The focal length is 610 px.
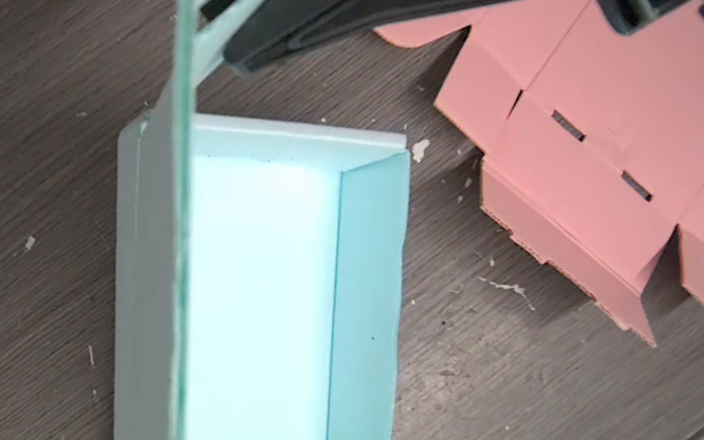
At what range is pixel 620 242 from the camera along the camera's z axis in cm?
35.2

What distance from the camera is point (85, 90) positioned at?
0.272 m

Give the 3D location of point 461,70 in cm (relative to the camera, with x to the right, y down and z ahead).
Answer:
(4.5, -6.3, 32.6)

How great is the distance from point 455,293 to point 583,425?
3.64 inches

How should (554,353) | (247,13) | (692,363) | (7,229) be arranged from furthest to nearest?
(692,363), (554,353), (7,229), (247,13)

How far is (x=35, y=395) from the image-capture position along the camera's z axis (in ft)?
0.822

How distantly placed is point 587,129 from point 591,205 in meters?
0.035

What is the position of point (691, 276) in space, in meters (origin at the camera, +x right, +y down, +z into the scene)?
(0.149, 0.029, 0.341)

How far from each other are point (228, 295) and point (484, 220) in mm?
133

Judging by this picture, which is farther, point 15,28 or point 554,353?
point 554,353

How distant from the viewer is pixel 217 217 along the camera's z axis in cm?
27.3

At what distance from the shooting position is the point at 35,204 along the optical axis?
0.849 ft

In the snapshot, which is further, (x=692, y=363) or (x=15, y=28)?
(x=692, y=363)

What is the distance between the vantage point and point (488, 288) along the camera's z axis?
1.090 feet

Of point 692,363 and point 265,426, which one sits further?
point 692,363

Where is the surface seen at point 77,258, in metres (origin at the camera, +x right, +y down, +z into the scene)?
(-0.126, 0.015, 0.263)

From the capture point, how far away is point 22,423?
24.7cm

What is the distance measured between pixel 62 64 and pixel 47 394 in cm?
14.5

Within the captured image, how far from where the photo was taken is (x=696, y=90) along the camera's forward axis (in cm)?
37.6

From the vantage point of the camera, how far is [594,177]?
35.3 centimetres

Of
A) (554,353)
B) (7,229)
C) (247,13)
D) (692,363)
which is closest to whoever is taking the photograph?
(247,13)

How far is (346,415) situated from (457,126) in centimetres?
14.3

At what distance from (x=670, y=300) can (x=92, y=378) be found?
291 mm
